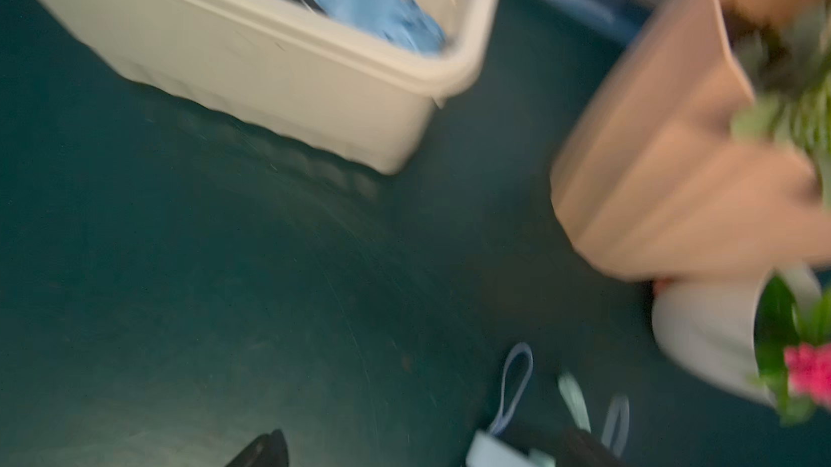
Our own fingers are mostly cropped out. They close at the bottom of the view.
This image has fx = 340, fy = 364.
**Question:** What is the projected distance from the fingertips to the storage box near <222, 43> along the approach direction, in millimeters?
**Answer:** 180mm

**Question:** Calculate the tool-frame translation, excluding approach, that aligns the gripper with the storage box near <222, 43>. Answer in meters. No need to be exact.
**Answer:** left: 0.12m and up: 0.11m

